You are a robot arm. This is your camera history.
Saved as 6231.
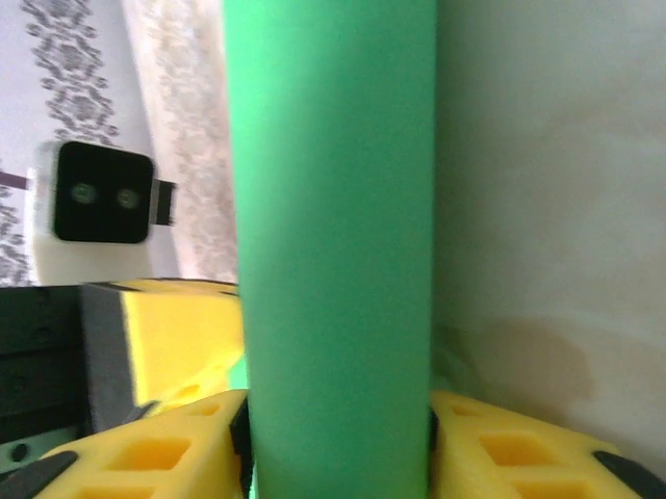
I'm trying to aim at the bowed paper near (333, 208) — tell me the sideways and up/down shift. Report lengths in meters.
left by 0.001m, up by 0.051m
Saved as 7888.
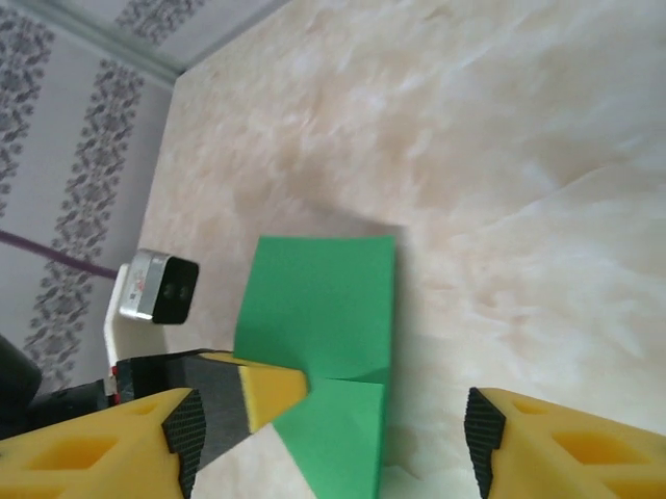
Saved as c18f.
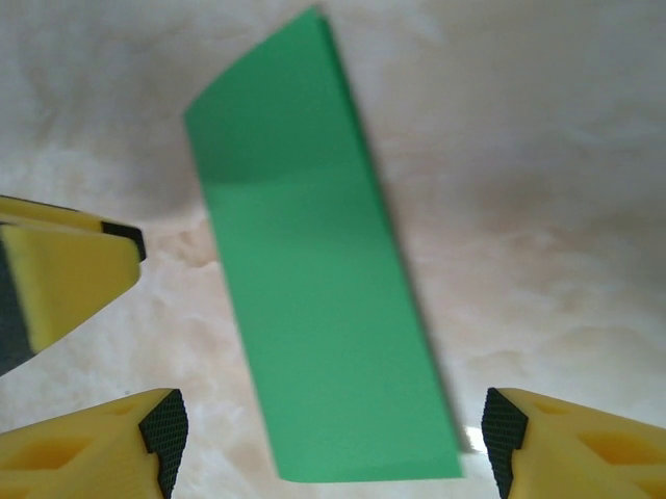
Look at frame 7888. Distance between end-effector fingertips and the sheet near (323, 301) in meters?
0.168m
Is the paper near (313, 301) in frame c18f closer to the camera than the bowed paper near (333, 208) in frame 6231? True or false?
false
